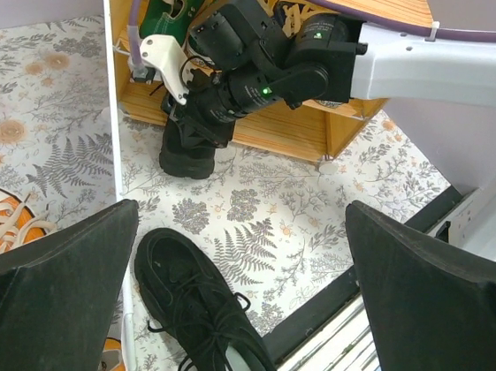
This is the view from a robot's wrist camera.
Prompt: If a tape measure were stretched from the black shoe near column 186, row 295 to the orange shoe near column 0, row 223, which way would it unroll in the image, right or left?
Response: left

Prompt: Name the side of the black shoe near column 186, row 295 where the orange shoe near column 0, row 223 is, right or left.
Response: left

